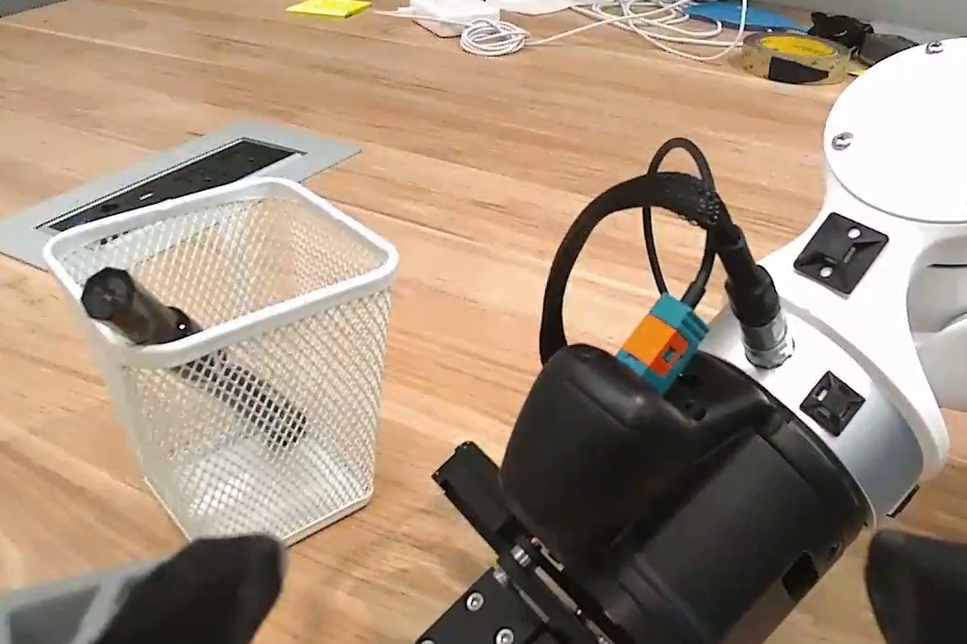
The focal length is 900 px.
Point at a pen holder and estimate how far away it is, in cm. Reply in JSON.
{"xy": [255, 413], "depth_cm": 28.4}
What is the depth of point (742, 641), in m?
0.228
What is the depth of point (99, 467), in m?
0.361
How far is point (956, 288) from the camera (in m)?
0.243
